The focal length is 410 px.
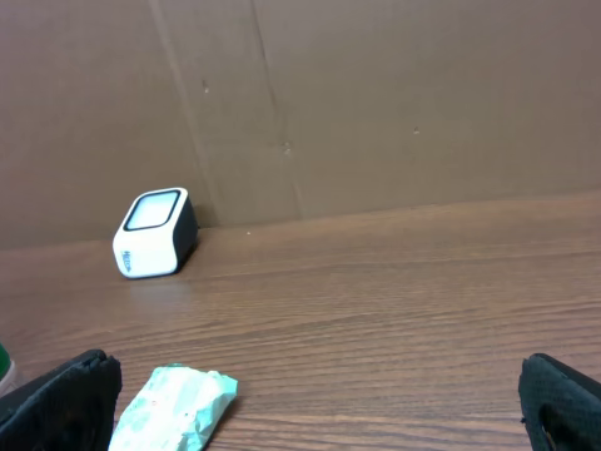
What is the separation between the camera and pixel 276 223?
2.204 ft

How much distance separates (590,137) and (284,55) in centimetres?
43.2

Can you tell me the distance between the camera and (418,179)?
59.8cm

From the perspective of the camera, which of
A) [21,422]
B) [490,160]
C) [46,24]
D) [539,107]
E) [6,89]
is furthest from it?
[6,89]

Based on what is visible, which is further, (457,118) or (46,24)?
(46,24)

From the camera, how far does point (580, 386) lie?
71 millimetres

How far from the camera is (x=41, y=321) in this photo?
0.54 meters

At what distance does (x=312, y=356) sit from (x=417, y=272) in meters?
0.16

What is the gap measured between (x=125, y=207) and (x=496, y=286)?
0.62 metres

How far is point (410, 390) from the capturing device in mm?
312

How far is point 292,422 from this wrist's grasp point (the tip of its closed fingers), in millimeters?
245

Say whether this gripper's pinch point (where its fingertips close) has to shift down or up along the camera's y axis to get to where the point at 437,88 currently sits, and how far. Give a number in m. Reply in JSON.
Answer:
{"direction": "up", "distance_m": 0.221}

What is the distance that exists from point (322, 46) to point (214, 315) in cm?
37.6

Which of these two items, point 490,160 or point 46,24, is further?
point 46,24

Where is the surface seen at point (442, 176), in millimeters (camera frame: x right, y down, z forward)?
(211, -73, 588)

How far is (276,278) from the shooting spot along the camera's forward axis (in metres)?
0.51

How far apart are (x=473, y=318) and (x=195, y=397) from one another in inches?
9.83

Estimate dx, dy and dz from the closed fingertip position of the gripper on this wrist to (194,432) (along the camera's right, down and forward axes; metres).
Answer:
(-0.082, 0.116, 0.204)

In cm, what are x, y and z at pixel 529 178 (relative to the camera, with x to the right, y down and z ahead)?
(32.9, -6.8, 56.1)

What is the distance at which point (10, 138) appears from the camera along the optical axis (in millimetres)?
742

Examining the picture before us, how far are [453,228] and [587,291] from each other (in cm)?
18.6

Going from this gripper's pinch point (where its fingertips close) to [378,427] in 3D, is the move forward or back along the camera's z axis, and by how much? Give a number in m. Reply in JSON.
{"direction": "forward", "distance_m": 0.193}

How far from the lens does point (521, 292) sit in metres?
0.38

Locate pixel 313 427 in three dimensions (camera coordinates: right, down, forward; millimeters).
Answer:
(10, 150, 301)

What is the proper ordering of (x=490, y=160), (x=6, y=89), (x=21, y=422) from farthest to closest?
(x=6, y=89) > (x=490, y=160) > (x=21, y=422)

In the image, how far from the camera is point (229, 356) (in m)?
0.40

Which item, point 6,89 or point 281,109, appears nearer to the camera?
point 281,109
